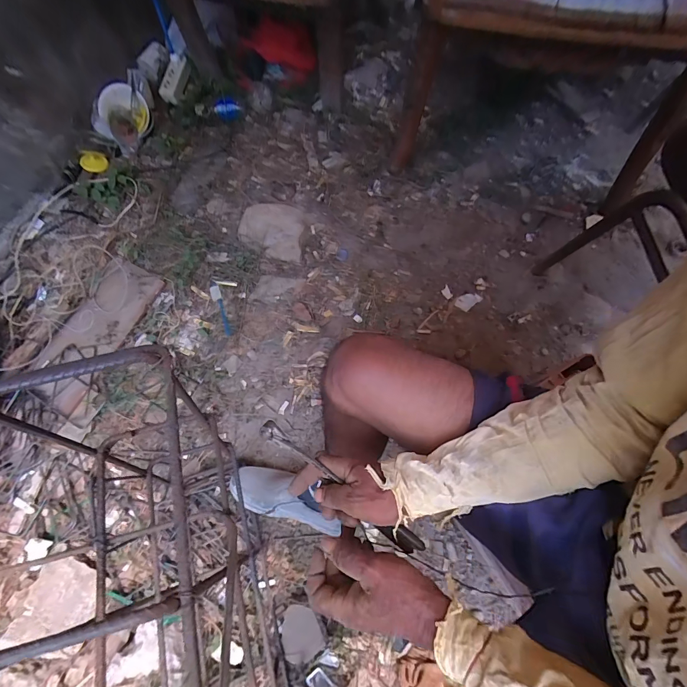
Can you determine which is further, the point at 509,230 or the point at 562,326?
the point at 509,230

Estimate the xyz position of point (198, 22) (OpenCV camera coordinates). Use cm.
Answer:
(-42.3, -93.5, 100.7)

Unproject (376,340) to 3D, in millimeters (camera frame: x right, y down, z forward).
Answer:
(41, -4, 432)

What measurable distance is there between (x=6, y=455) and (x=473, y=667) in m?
1.034

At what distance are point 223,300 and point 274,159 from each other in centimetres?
48.4

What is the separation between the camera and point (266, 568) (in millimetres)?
721

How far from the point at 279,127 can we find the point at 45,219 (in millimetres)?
776

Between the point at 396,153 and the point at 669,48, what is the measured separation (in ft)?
1.957

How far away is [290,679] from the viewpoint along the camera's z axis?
641mm

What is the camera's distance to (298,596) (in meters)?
0.694

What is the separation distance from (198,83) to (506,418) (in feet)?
4.440

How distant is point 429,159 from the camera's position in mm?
1041

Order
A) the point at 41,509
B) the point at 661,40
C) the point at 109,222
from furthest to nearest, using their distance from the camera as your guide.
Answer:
the point at 109,222 → the point at 41,509 → the point at 661,40

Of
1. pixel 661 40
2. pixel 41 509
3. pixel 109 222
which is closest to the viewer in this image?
pixel 661 40

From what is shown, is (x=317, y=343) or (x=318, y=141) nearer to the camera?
(x=317, y=343)

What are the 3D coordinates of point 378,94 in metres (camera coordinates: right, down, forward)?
(0.115, -0.833, 1.156)

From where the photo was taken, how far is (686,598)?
0.756ft

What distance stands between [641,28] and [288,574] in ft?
4.078

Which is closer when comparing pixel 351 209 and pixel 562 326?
pixel 562 326

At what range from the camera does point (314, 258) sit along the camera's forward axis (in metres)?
0.950

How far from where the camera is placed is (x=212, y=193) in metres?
1.057

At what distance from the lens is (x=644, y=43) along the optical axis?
64.6 centimetres

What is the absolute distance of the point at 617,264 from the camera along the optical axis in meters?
0.910
